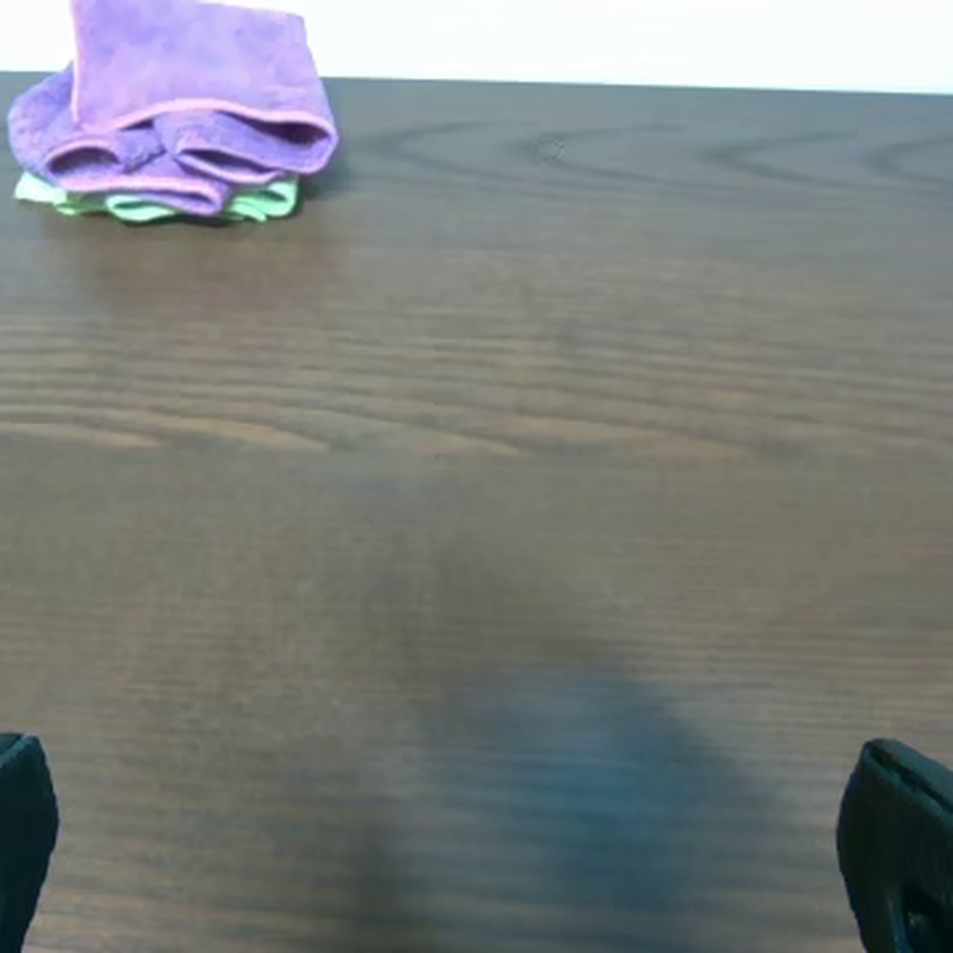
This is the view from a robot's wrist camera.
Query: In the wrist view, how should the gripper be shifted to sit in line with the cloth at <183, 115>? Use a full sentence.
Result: You point straight at the cloth at <183, 115> after moving 11.8 centimeters to the left and 4.9 centimeters up.
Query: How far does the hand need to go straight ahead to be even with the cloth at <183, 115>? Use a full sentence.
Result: For the fingertips to be even with the cloth at <183, 115>, the arm must advance 35.5 centimeters.
